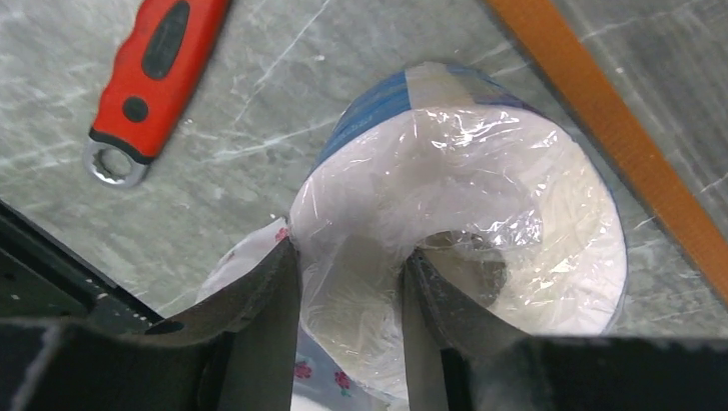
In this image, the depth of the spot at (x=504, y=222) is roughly 128 mm.
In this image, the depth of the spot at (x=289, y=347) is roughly 112 mm.
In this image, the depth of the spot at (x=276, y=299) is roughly 97 mm.
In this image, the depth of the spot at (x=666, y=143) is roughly 242 mm.
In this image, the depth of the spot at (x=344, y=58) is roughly 220 mm.
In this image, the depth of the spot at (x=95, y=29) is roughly 213 mm.
